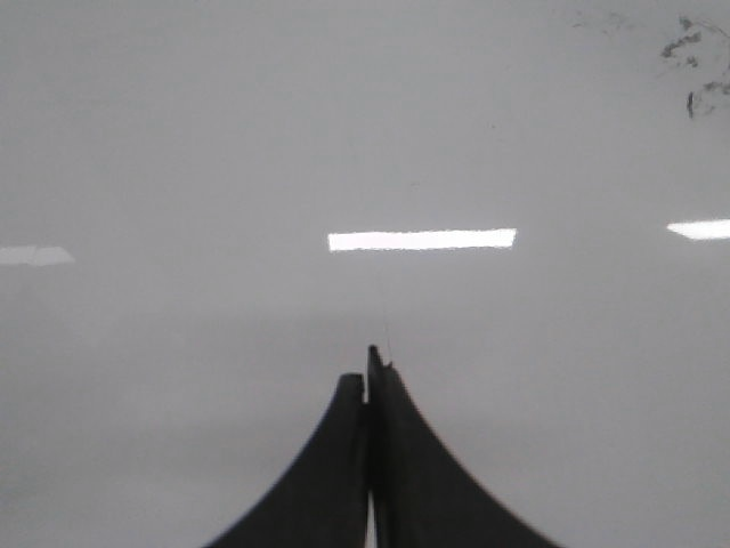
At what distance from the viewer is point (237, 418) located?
311 mm

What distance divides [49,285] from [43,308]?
1.3 cm

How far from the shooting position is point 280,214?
1.031ft

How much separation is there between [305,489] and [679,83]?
12.96 inches

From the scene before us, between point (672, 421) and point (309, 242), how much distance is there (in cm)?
21.8

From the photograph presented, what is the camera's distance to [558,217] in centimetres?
31.0

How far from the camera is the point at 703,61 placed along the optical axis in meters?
0.32

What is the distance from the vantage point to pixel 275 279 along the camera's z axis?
12.29 inches

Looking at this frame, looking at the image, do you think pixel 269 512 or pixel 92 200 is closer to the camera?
pixel 269 512

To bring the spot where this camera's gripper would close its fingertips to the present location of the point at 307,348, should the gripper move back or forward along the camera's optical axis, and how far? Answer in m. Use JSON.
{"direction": "forward", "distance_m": 0.193}

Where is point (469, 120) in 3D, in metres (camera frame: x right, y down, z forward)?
(0.060, -0.078, 0.315)

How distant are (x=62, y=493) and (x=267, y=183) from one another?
21.3 centimetres

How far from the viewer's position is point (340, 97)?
0.32 m

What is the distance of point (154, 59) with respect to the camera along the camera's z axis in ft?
1.06

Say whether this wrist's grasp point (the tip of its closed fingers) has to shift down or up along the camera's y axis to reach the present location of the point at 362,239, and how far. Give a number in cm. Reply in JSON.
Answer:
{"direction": "up", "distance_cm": 4.4}

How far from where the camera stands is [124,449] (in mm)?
317

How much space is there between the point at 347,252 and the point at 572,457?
0.17m

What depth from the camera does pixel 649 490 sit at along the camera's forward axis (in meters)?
0.31

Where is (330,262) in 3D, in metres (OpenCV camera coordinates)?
(-0.017, 0.001, 0.311)

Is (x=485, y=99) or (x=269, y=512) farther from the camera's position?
(x=485, y=99)

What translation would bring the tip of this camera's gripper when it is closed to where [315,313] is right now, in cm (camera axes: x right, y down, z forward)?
(-2.8, -0.3, 19.4)

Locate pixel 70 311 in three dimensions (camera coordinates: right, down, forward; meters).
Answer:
(-0.163, 0.028, 0.318)

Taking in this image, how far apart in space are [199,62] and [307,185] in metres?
0.09

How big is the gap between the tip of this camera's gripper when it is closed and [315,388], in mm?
199

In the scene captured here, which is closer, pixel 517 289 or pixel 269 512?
pixel 269 512
